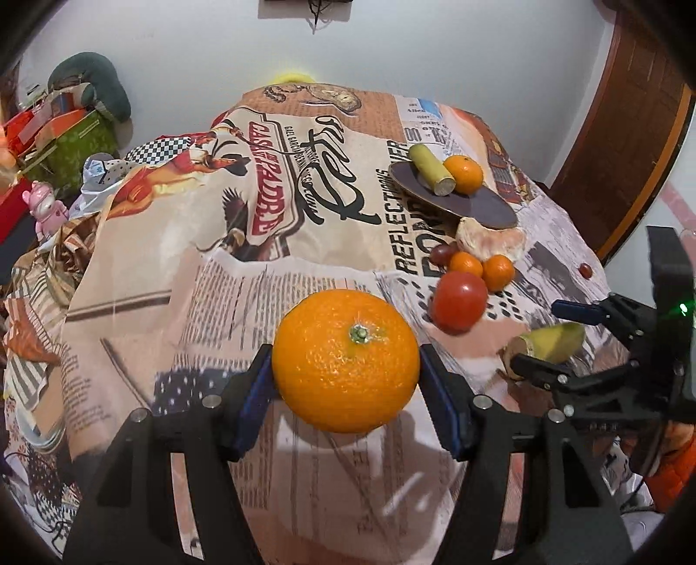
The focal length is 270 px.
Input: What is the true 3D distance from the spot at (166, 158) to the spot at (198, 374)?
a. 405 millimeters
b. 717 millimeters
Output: b. 717 millimeters
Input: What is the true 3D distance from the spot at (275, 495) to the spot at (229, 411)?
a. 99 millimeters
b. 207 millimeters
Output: a. 99 millimeters
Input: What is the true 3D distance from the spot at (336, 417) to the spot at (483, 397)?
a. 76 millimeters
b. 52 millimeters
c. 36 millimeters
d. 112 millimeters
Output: b. 52 millimeters
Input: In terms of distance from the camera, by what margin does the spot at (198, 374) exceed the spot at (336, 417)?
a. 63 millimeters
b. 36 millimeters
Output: a. 63 millimeters
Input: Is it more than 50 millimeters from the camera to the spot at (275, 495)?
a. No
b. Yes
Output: b. Yes
